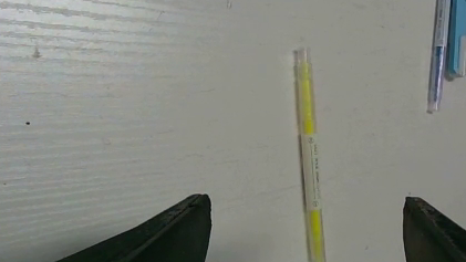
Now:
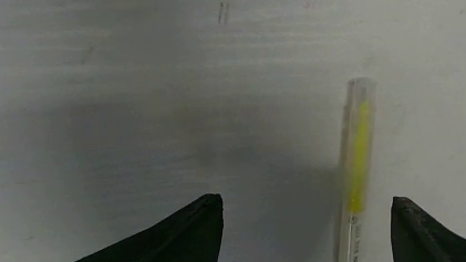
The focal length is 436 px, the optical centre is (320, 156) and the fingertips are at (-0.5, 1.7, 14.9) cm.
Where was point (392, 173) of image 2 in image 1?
[325, 113]
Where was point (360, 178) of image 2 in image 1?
[310, 105]
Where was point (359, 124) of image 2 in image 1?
[304, 73]
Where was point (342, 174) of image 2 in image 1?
[298, 109]
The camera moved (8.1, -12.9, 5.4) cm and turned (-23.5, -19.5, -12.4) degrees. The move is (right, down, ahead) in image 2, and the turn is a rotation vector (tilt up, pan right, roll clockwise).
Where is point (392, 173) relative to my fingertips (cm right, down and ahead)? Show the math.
Match in image 1: (325, 113)
Lens distortion: small
With the camera's turn undone = (325, 113) rotated by (23.5, 19.5, 12.4) degrees = (528, -77)
Parallax in y = -77 - 173 = -250 px
Pixels from centre = -77 - 156 = -233 px
Depth = (focal length * move down - pixels from centre * move ahead) / parallax = (436 * (-12.9) - (-233) * 5.4) / (-250) = (-5624.4 - (-1258.2)) / (-250) = -4366.2 / (-250) = 17.5 cm
Right of the camera = (x - centre x) * depth / focal length = (392 - 320) * 17.5 / 436 = 2.9 cm
Down from the camera = (y - centre y) * depth / focal length = (173 - 156) * 17.5 / 436 = 0.7 cm
Offset = (right, down, depth) - fingertips = (2.9, 0.7, 17.5) - (-0.5, 1.7, 14.9) = (3.4, -1.0, 2.6) cm
Between the fingers? no
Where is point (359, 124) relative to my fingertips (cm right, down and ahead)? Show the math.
Match in image 1: (304, 73)
Lens distortion: small
With the camera's turn undone = (304, 73) rotated by (23.5, 19.5, 12.4) degrees = (517, -137)
Parallax in y = -137 - 124 = -261 px
Pixels from centre = -137 - 156 = -293 px
Depth = (focal length * move down - pixels from centre * move ahead) / parallax = (436 * (-12.9) - (-293) * 5.4) / (-261) = (-5624.4 - (-1582.2)) / (-261) = -4042.2 / (-261) = 15.5 cm
Right of the camera = (x - centre x) * depth / focal length = (359 - 320) * 15.5 / 436 = 1.4 cm
Down from the camera = (y - centre y) * depth / focal length = (124 - 156) * 15.5 / 436 = -1.1 cm
Offset = (right, down, depth) - fingertips = (1.4, -1.1, 15.5) - (-0.5, 1.7, 14.9) = (1.9, -2.8, 0.6) cm
Between the fingers? no
